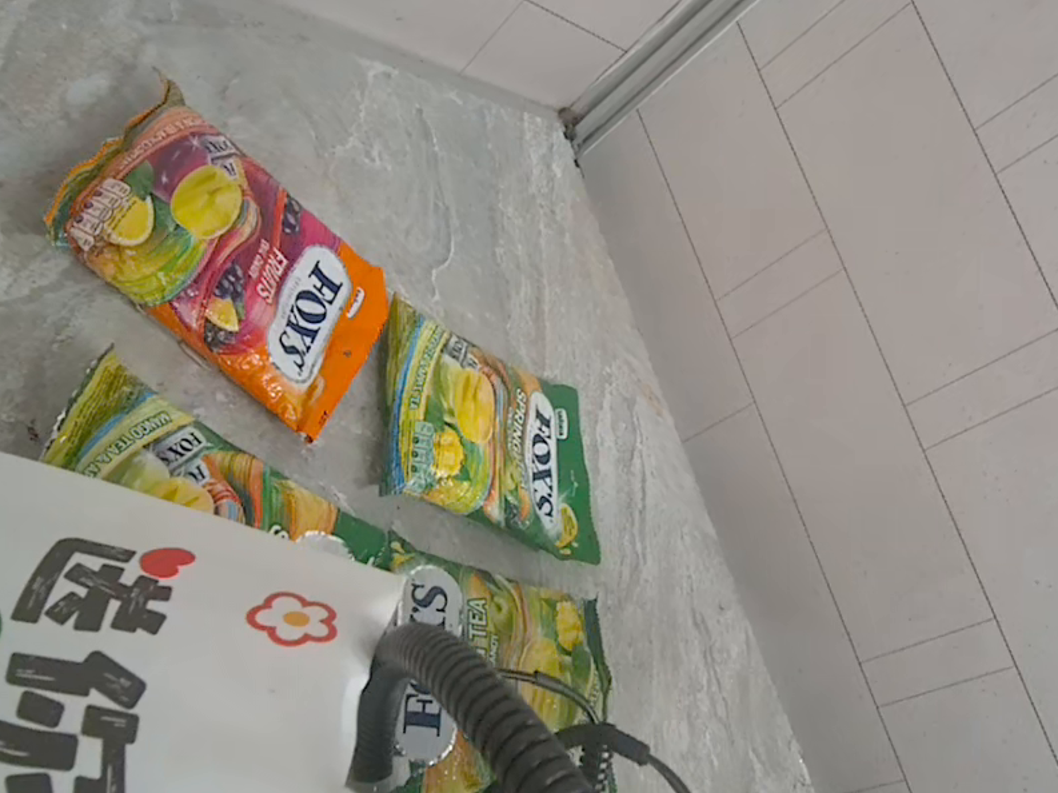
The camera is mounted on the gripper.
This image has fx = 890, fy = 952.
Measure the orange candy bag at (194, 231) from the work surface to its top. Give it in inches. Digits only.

1.1

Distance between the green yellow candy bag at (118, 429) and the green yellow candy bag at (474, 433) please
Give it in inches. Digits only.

8.9

